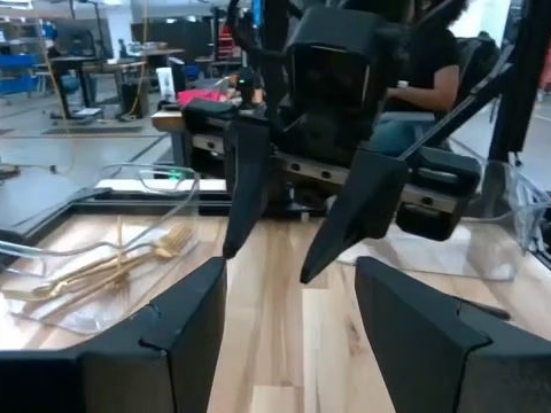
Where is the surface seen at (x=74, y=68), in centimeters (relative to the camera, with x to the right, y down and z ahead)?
(-268.7, -184.4, 483.6)

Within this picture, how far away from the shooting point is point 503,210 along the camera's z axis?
1.819 ft

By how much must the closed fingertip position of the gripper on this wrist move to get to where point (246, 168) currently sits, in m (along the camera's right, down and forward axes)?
(-0.023, -0.042, 0.106)

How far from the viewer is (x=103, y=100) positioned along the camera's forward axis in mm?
5270

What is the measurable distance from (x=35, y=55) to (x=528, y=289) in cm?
592.7

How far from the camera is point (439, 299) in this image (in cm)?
7.7

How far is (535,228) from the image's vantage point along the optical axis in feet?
1.456

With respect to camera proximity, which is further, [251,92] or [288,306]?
[251,92]

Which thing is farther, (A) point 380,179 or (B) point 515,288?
(B) point 515,288

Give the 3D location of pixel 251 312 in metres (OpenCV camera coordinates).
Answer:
(-0.027, 0.119, 0.414)

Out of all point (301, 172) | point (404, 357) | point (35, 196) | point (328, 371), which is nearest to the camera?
point (404, 357)

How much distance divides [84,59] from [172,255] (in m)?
5.296

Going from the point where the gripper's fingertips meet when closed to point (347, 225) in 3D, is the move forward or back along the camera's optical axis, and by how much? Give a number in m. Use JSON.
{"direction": "forward", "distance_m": 0.082}

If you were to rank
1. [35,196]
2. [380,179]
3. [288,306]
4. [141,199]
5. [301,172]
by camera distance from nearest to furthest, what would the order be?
[380,179], [301,172], [288,306], [141,199], [35,196]

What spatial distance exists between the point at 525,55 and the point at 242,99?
4.279 feet

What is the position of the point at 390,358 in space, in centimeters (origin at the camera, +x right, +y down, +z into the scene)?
(2.6, 3.5, 8.5)

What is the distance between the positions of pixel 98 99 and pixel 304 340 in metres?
5.780

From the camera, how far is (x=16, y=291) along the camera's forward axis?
40.2 centimetres

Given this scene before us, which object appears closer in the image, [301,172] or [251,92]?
[301,172]

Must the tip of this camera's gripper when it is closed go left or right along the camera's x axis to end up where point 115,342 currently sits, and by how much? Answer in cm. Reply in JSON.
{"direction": "left", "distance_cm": 3.1}

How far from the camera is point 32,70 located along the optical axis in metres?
4.828

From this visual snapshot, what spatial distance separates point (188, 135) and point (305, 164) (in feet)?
0.276

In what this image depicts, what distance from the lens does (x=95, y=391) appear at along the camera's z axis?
3.6cm

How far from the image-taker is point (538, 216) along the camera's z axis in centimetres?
43.6

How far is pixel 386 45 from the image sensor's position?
0.645 feet

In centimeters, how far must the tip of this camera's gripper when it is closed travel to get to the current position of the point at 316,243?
7.5

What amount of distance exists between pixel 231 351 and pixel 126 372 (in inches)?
13.51
